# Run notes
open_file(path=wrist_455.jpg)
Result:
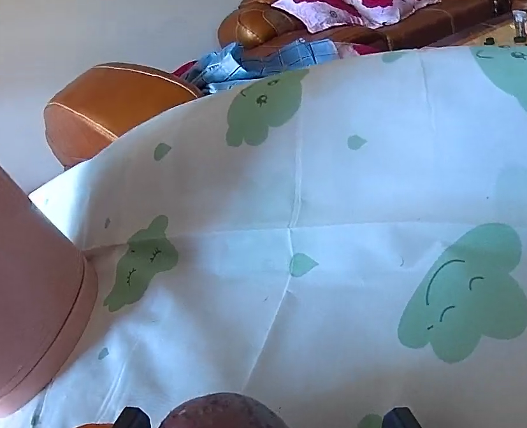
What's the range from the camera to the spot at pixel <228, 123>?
Around 215 mm.
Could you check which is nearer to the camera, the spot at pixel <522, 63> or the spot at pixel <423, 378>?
The spot at pixel <423, 378>.
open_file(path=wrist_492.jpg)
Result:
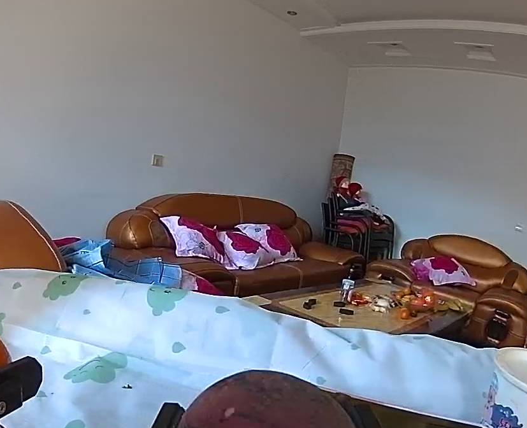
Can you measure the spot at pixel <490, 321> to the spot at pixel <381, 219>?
Around 1799 mm.
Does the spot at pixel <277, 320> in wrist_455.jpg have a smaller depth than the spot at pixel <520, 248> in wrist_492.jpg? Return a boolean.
True
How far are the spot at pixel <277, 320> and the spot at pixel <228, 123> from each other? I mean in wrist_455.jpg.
Around 113 mm.
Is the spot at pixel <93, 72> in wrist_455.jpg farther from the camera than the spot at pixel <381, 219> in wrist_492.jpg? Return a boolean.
False
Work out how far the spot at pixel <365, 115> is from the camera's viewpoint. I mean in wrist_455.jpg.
Around 178 mm.
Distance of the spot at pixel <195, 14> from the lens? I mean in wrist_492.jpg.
Around 3091 mm.
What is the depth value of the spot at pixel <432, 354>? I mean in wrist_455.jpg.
Around 120 mm.
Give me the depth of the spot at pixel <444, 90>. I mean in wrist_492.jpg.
Around 4102 mm.
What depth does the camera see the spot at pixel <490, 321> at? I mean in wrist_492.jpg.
Around 2653 mm.
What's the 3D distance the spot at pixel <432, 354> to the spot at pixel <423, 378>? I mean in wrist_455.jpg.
Around 10 mm.
